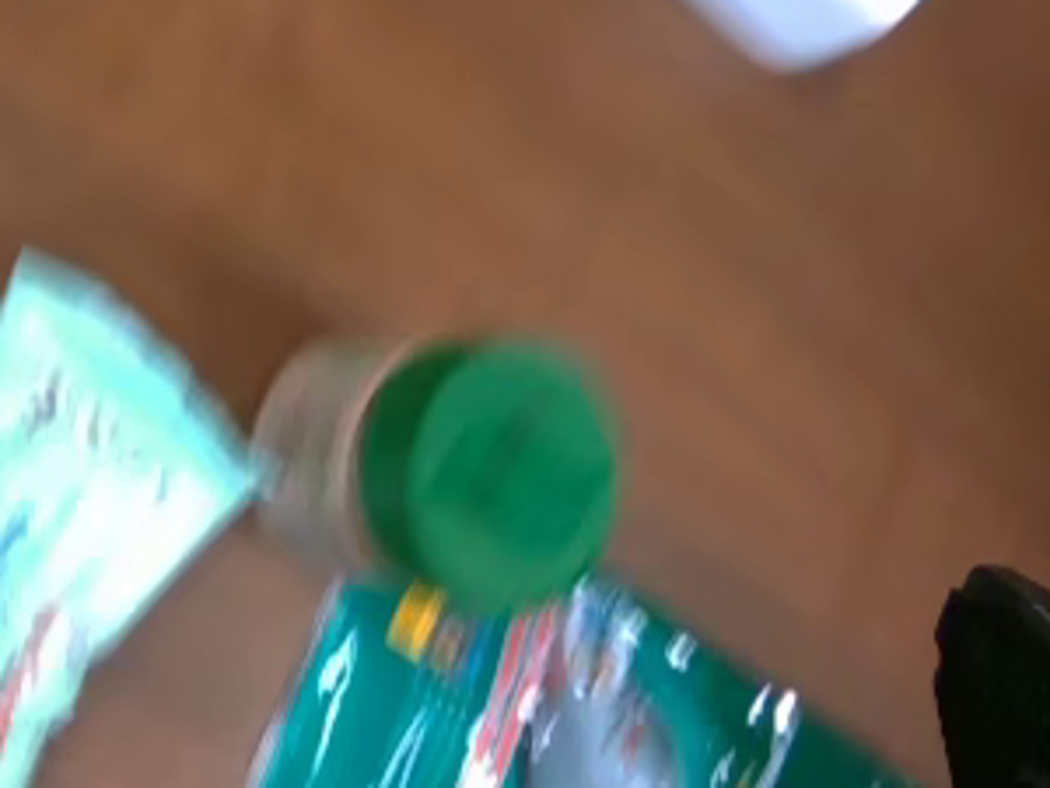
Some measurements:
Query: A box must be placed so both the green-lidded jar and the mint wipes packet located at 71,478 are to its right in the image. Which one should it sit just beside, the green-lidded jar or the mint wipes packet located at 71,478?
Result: The mint wipes packet.
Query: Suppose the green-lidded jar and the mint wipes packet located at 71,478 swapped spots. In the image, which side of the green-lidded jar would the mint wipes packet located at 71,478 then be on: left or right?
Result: Right.
